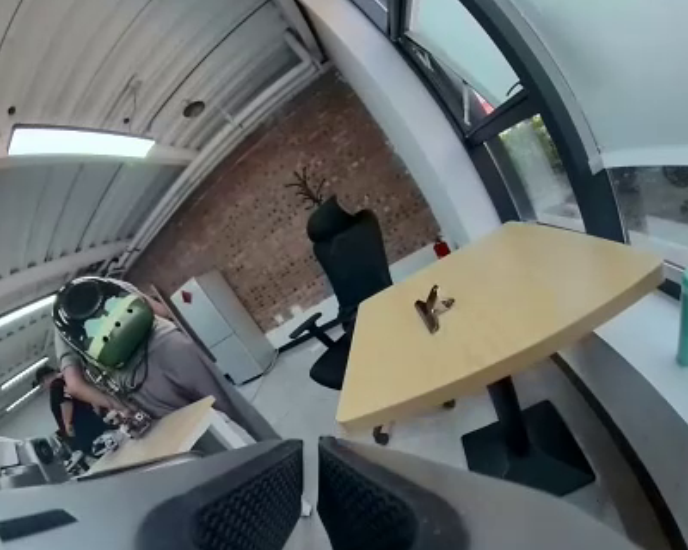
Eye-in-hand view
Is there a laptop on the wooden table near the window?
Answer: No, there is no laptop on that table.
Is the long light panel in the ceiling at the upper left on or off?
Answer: On
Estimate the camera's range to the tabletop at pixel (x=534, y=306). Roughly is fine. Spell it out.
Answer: forty centimetres
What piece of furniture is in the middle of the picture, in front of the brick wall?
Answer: It is a black office chair with a headrest and armrests.
